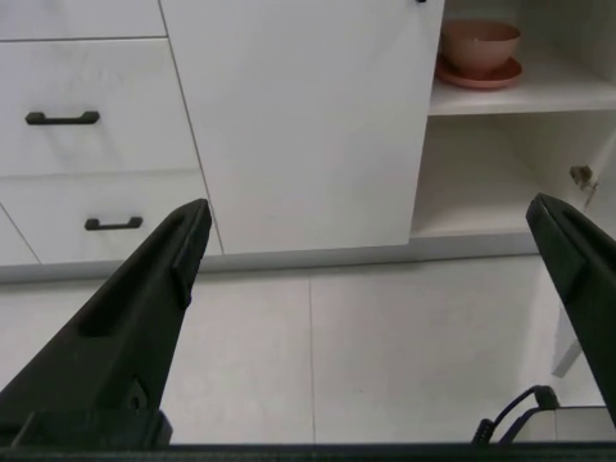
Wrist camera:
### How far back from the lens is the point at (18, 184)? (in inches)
About 30.1 in.

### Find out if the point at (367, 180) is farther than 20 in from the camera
yes

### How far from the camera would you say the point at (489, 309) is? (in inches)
The depth is 33.4 in.

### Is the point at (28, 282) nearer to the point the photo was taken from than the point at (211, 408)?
no

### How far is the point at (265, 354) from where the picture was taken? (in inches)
31.9 in or so.

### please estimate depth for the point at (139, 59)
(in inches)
It's 24.5 in away.

